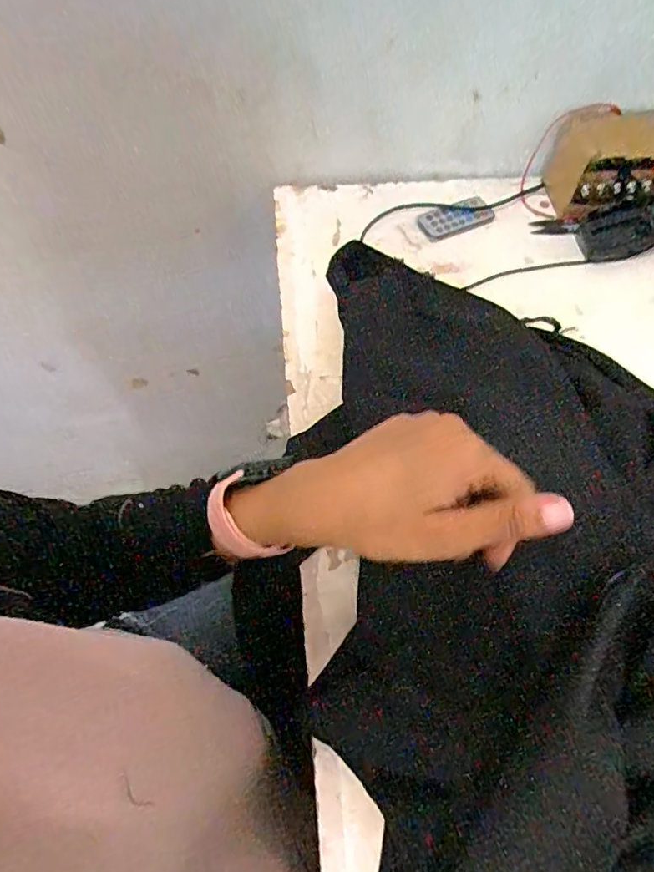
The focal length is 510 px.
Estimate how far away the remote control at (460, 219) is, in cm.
55.2
